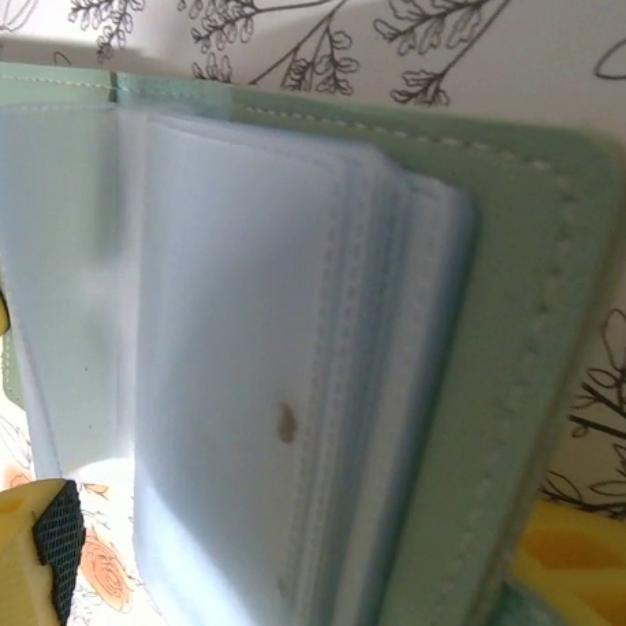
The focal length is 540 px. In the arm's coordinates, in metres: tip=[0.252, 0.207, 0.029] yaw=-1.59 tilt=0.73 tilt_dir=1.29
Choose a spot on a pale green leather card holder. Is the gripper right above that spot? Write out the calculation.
Pale green leather card holder: pixel (554, 192)
Going straight down, the gripper lands at: (266, 482)
Error right in the picture ≈ 0.040 m
Error up in the picture ≈ 0.055 m
Picture right, in the arm's axes = (cos(yaw), sin(yaw)) = (cos(-1.59), sin(-1.59)) = (-0.019, -1.000)
Picture up, in the arm's axes = (-sin(yaw), cos(yaw)) = (1.000, -0.019)
Move = error right × picture right + error up × picture up = 0.040 × (-0.019, -1.000) + 0.055 × (1.000, -0.019) = (0.054, -0.041) m
Goal = tip + move = (0.252, 0.207) + (0.054, -0.041) = (0.306, 0.166) m
Distance to move = √(0.054² + (-0.041)²) = 0.068 m
Lined up (within 0.02 m)? 0.068 ≥ 0.02, so no
